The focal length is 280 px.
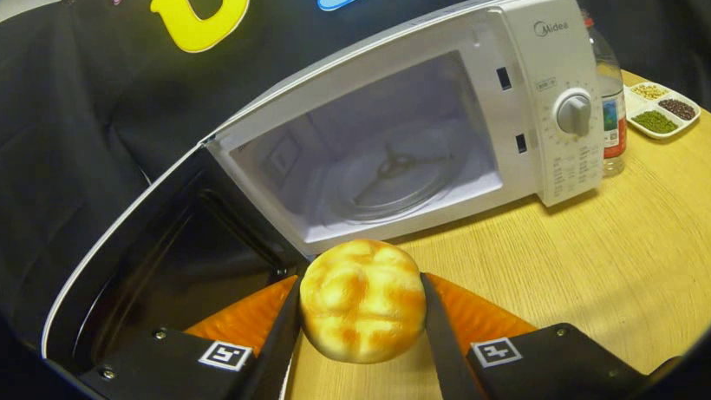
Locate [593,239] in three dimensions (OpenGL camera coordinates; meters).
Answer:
(0.242, -0.057, -0.213)

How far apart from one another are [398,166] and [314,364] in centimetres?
32.3

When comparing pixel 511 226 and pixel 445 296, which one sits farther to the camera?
pixel 511 226

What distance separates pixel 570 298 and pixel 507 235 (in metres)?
0.114

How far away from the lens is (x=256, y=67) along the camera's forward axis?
0.565m

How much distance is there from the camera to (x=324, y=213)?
378mm

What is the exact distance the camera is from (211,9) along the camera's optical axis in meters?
0.464

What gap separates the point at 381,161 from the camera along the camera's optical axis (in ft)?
1.425

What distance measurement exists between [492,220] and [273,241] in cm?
25.6

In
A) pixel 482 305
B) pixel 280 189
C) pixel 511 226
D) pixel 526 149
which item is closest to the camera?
pixel 482 305

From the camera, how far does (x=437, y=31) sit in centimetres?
17.3

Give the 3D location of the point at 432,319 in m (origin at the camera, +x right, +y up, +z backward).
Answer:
(0.031, -0.058, -0.107)

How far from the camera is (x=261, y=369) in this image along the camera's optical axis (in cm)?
7.1

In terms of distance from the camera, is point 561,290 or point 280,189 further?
point 280,189

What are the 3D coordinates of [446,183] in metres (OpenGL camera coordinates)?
(0.109, 0.021, -0.329)

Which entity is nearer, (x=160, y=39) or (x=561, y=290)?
(x=561, y=290)

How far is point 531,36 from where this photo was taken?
144mm

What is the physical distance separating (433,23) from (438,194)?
212mm

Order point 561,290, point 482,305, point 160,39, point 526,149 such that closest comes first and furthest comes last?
point 482,305, point 561,290, point 526,149, point 160,39

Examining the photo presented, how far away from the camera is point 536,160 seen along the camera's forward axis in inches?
9.32

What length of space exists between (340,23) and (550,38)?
1.562 feet

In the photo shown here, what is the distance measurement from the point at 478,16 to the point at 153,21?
32.96 inches

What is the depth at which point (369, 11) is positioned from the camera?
17.78 inches
